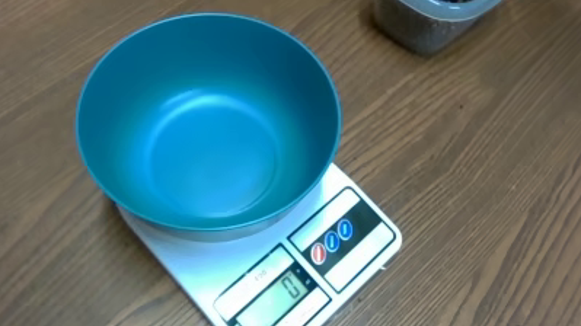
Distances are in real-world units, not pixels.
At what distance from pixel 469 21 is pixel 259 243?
0.274 metres

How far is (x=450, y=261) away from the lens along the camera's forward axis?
0.374m

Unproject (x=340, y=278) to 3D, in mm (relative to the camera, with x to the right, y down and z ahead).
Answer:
(36, 85, 342)

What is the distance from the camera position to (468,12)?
41.8 centimetres

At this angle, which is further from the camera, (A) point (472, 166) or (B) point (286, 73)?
(A) point (472, 166)

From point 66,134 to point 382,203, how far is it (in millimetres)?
276

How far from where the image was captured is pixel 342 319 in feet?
1.125

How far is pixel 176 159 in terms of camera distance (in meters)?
0.354

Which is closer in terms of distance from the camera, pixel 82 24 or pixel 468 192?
pixel 468 192

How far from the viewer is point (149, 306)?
33.5 cm

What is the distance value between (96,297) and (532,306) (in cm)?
32.9

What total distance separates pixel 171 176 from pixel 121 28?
205 mm

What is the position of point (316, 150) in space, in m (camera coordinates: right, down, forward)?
(0.018, -0.008, 0.327)

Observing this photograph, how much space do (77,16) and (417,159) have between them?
1.174 feet

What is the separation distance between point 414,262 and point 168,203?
0.639ft

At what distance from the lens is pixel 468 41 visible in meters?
0.500

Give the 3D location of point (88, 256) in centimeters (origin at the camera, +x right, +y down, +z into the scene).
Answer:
(-15.4, 7.2, 35.0)

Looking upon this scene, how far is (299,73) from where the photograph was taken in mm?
346

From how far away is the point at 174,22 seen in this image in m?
0.337

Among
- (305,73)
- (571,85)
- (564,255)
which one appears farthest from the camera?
(571,85)

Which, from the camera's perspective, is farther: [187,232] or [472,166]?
[472,166]

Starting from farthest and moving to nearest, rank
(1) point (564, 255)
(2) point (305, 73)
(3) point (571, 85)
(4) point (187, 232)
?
1. (3) point (571, 85)
2. (1) point (564, 255)
3. (2) point (305, 73)
4. (4) point (187, 232)

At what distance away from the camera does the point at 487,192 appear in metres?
0.410
